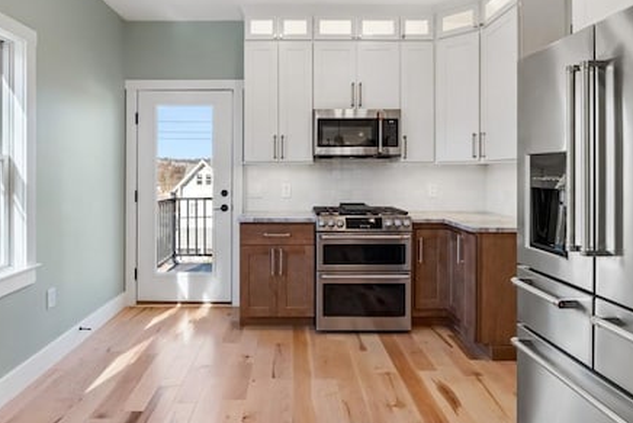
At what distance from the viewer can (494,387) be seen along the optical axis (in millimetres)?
2857

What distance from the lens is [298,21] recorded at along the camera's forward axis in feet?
12.8

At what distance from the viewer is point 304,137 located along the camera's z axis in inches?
158

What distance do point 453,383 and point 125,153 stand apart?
3.35m

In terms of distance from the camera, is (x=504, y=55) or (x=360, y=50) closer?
(x=504, y=55)

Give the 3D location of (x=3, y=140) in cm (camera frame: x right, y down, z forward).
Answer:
(-181, -41, 254)

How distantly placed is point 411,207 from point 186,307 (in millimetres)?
2316

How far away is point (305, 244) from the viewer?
148 inches

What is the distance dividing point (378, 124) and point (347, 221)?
92cm

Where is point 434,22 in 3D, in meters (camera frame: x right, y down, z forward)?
(1.03, -1.65, 3.97)

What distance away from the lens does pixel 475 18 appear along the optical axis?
3699 mm

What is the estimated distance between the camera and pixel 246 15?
12.7 ft

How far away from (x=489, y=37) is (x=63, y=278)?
3.61 m

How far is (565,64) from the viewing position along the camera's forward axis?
1.60 meters

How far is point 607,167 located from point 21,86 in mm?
2909

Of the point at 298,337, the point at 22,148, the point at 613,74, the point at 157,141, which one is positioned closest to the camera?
the point at 613,74

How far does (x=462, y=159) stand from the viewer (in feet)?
12.8

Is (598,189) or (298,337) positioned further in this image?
(298,337)

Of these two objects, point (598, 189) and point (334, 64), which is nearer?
point (598, 189)

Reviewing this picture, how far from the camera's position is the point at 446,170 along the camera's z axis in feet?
14.4

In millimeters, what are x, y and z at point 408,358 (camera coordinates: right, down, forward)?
(619, 988, 3271)

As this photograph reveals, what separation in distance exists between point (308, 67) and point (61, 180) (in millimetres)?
2163

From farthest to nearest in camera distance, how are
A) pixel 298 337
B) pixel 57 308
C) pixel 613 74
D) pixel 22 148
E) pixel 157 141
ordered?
pixel 157 141 → pixel 298 337 → pixel 57 308 → pixel 22 148 → pixel 613 74
